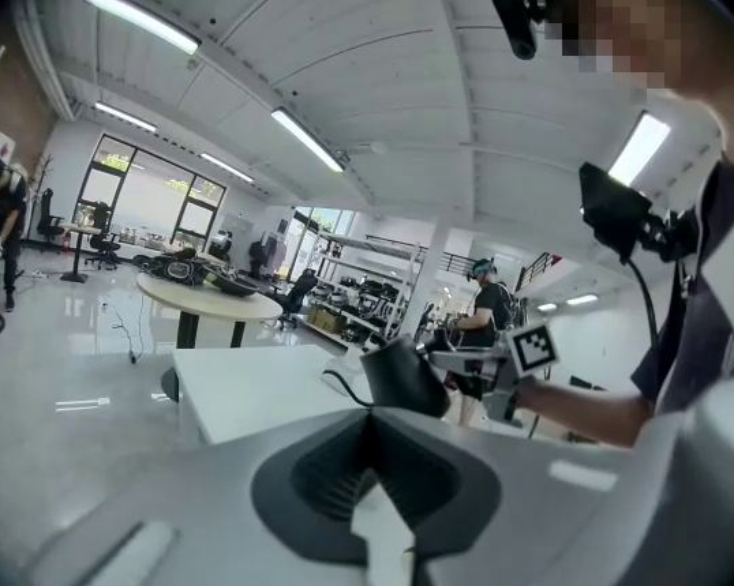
> I'm trying to figure out if pixel <543, 357> or the point at <404, 376> is closer to the camera. Which?
pixel <543, 357>
> Check which of pixel <250, 160> and pixel <516, 341> is farther from the camera.
pixel <250, 160>
> From the camera's viewpoint, is pixel <349, 301> closer in than pixel <360, 206>? (yes/no)
yes
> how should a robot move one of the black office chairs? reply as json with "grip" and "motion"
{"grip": "hold the backrest firmly", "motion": "roll it slowly along the floor, steering clear of cables and table legs"}
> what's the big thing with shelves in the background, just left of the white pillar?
a white storage rack full of stuff
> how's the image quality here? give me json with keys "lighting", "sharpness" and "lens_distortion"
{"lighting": "bright, from ceiling lights and windows", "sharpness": "a bit soft", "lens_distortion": "strong, wide-angle fisheye look"}
